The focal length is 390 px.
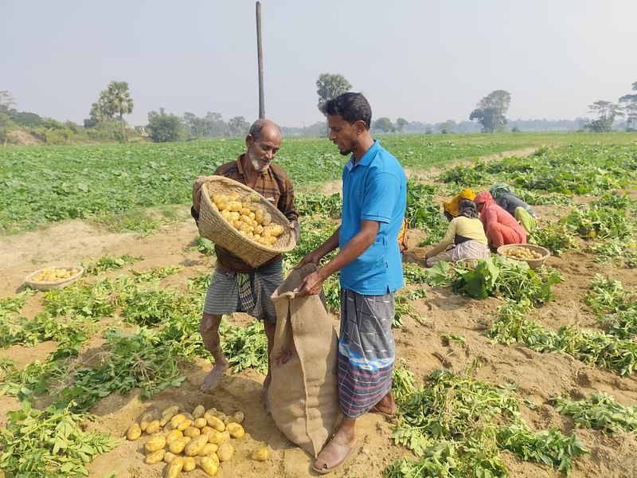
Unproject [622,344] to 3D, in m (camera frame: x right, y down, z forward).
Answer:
(2.84, 0.99, 3.69)

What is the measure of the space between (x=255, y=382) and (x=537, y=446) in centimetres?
213

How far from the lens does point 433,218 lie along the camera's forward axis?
8484mm

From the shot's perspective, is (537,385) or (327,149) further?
(327,149)

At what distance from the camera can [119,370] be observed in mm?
3316

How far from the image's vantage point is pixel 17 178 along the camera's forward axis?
1091 centimetres

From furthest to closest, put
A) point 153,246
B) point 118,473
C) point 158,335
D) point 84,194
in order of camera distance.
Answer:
1. point 84,194
2. point 153,246
3. point 158,335
4. point 118,473

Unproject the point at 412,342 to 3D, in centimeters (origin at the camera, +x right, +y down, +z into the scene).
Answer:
(95, 105, 398)

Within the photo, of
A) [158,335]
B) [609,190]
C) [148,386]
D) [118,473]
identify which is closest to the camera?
[118,473]

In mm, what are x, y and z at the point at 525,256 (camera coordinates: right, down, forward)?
(2996, 259, 5695)

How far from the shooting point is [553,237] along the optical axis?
6.79m

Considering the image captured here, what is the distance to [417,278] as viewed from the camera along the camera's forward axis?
18.4 ft

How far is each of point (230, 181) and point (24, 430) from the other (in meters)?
2.02

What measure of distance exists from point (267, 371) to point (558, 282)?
12.6 feet

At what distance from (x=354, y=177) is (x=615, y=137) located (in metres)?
54.0

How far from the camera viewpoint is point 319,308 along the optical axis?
2.54 m

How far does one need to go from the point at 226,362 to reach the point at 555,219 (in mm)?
8526

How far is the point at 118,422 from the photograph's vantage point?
290cm

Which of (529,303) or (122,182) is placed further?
(122,182)

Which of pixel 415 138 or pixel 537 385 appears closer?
pixel 537 385

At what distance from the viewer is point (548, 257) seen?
20.5ft

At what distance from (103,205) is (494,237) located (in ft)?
26.6

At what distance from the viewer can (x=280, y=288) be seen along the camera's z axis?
254cm
